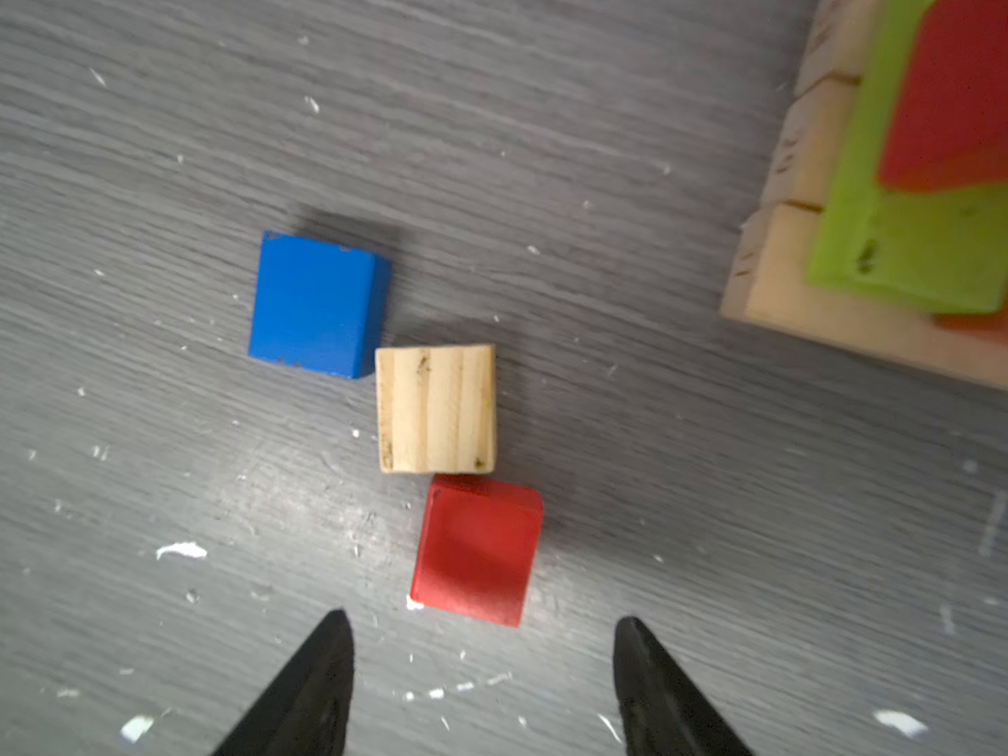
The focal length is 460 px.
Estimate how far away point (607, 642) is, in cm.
13.2
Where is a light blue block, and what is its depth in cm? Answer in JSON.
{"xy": [321, 291], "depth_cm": 11.1}
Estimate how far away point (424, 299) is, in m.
0.12
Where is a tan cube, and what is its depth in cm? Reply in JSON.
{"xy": [436, 383], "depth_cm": 11.3}
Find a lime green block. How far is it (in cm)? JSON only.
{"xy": [928, 251], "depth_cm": 8.3}
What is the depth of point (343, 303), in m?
0.11
